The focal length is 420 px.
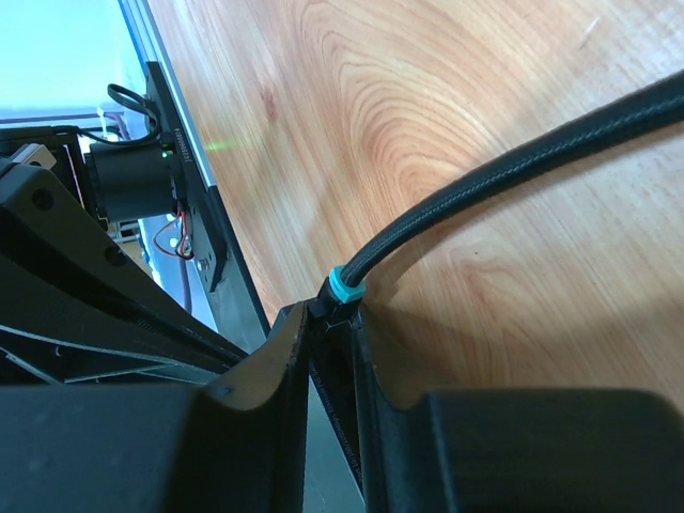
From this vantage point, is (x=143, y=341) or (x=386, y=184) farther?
(x=143, y=341)

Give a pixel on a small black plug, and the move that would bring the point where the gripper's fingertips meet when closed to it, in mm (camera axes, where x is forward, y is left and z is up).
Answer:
(340, 291), offset (-21, -2, 9)

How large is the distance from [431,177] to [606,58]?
0.046m

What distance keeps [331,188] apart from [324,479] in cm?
11.0

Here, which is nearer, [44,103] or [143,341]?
[143,341]

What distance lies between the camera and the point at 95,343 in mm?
152

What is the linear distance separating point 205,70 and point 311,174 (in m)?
0.138

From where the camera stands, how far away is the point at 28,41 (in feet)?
1.672

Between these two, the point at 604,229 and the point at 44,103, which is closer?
the point at 604,229

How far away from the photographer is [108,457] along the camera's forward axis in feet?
0.101

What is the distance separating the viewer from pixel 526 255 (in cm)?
8.7

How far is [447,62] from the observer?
3.66 inches

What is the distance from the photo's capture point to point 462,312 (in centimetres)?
10.8

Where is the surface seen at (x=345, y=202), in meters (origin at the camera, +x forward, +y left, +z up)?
(0.146, -0.003, 0.018)

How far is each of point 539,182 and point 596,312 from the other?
0.027 m

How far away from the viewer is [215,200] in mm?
298

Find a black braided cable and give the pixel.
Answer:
(486,173)

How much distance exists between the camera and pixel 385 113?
116 millimetres

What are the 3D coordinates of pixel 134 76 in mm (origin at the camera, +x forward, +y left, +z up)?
(462, 229, 201)
